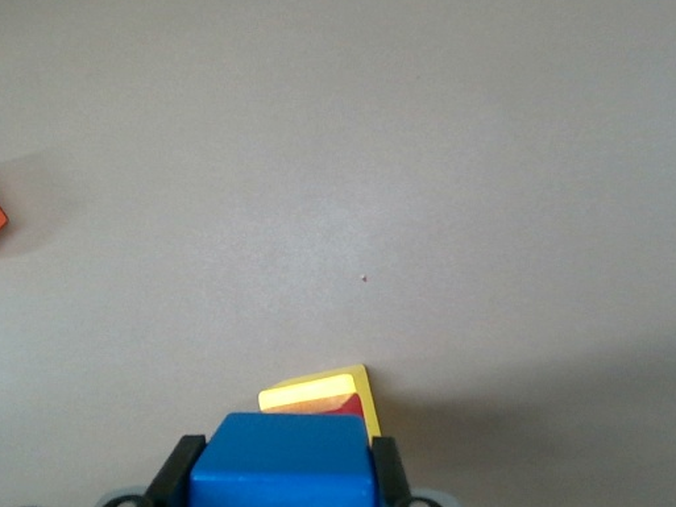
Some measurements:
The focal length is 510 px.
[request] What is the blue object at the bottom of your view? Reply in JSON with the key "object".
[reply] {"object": "block"}
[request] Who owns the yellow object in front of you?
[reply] I can't tell who owns it from the photo.
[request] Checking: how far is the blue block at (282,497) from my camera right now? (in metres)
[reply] I'd say 0.125 m.
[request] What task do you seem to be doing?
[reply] Picking up or placing blocks
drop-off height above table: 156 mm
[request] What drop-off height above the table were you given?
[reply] The drop-off height I was given is 156 mm.
